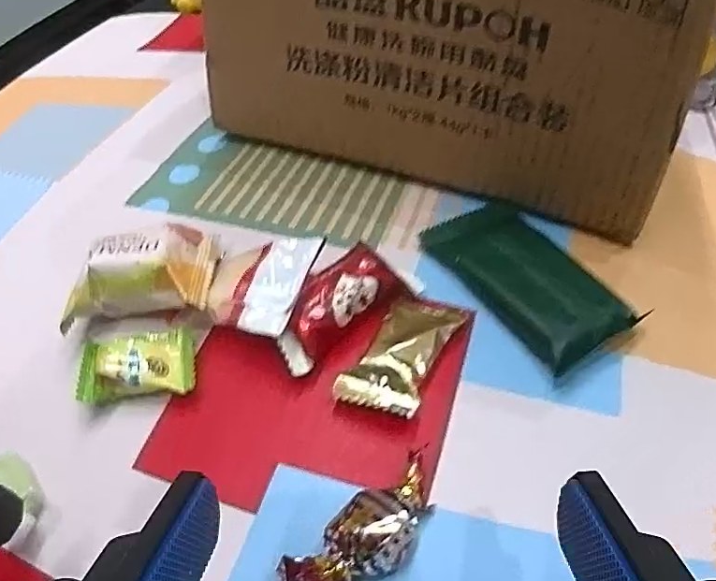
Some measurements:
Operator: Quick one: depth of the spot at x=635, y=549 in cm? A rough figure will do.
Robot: 8 cm or so.
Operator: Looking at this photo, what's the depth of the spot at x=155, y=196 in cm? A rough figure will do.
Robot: Roughly 28 cm.
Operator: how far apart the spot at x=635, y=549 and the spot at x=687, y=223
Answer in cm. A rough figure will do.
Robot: 24 cm
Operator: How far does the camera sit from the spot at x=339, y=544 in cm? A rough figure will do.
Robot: Estimated at 15 cm.
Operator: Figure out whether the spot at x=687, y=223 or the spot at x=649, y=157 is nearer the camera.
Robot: I'd say the spot at x=649, y=157.
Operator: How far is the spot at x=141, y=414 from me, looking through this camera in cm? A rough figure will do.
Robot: 19 cm.
